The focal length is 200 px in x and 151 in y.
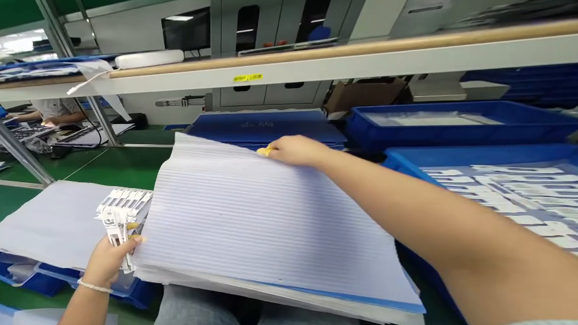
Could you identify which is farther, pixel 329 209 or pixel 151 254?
pixel 329 209

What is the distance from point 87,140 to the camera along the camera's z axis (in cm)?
97.3

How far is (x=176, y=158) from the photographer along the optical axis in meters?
0.363

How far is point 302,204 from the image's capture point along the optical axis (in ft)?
1.304

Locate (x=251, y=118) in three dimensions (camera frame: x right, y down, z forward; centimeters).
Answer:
(-14.4, -23.7, 89.0)

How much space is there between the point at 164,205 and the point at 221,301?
438 mm

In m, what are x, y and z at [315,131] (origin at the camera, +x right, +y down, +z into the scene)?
(0.068, -0.132, 0.828)

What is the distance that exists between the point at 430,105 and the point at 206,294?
152.3 centimetres

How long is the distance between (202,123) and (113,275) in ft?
2.514

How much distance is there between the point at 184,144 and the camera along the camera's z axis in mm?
392

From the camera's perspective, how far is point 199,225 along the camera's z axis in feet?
1.018

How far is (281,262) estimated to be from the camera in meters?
0.346

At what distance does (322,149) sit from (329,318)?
488 millimetres

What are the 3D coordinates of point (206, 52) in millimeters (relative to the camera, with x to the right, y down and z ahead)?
(-533, -989, 1459)

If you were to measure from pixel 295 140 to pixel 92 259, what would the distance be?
0.433m

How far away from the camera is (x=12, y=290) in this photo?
18.07 inches

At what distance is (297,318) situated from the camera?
1.548ft

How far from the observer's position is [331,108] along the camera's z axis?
1580 mm

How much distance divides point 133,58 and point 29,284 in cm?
130.1

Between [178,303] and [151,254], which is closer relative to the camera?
[151,254]
